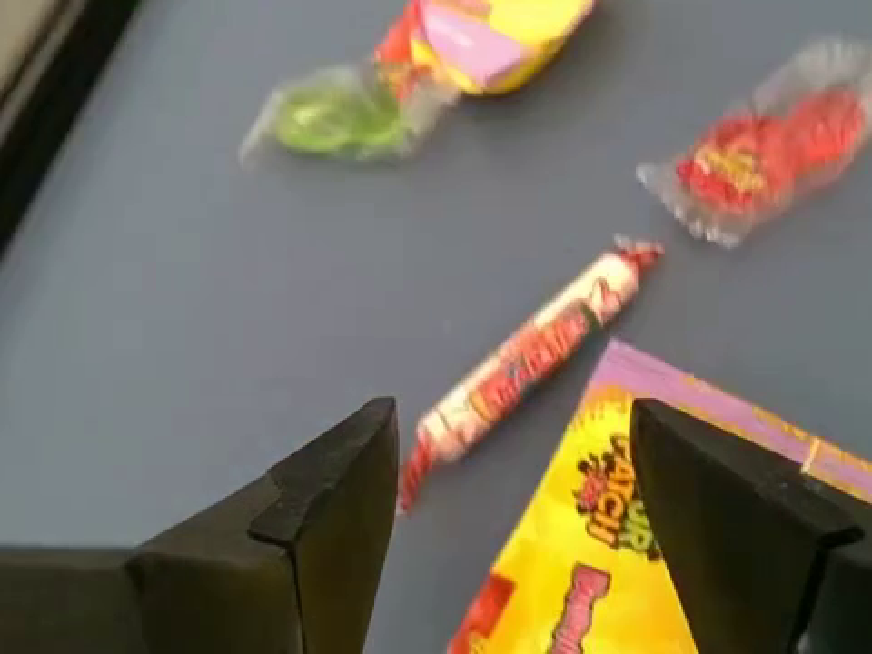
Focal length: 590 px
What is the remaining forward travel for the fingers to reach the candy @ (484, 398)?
about 24 mm
